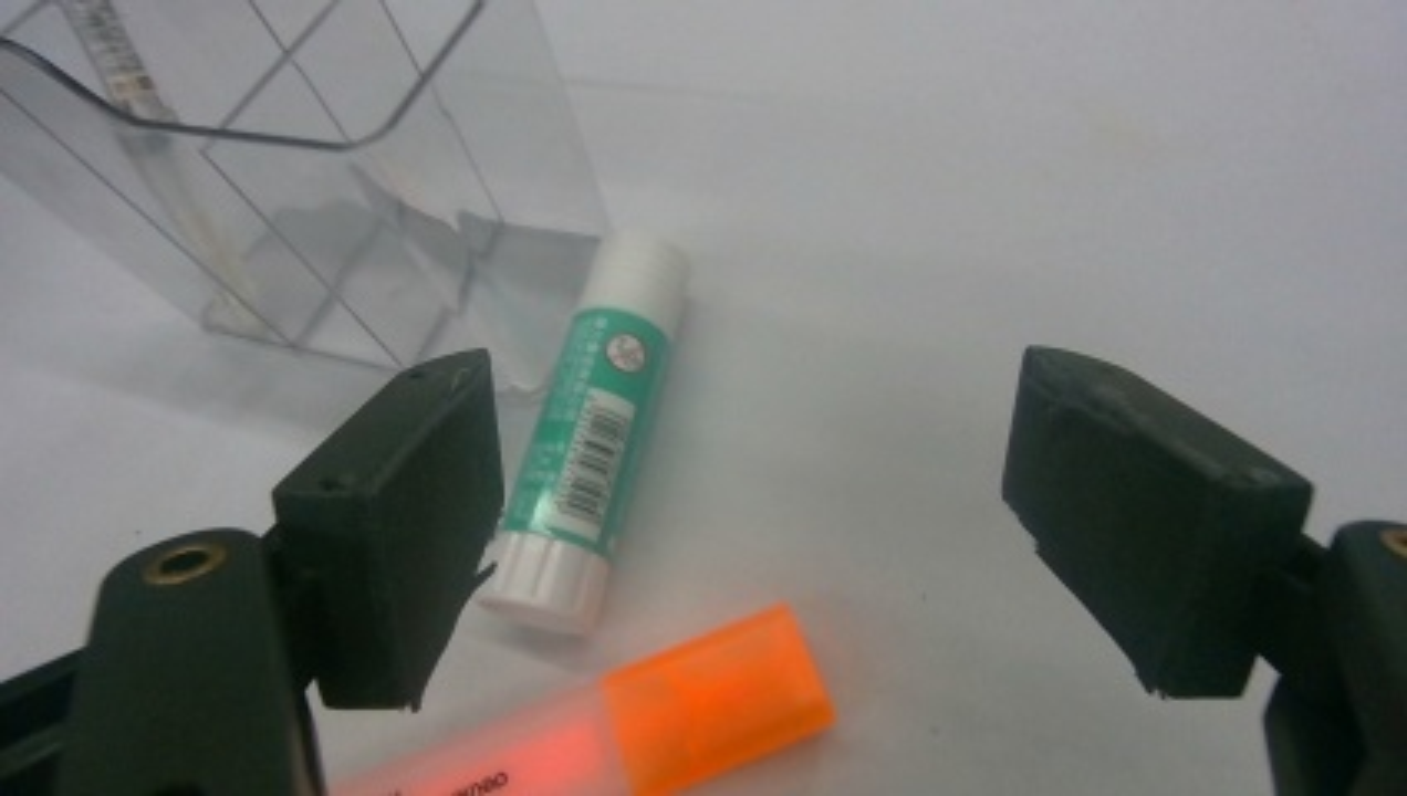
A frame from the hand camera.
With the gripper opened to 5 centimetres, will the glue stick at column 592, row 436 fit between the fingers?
Yep
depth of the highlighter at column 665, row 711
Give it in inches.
The distance from the camera to the highlighter at column 665, row 711 is 5 inches.
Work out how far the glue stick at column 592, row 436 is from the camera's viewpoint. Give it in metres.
The glue stick at column 592, row 436 lies at roughly 0.16 metres from the camera.
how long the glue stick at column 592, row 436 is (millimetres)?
Judging from the image, the glue stick at column 592, row 436 is about 96 millimetres long.
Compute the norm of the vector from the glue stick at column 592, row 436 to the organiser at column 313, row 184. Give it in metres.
A straight line from the glue stick at column 592, row 436 to the organiser at column 313, row 184 would be 0.07 metres long.
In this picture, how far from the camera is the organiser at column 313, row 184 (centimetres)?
The organiser at column 313, row 184 lies at roughly 13 centimetres from the camera.
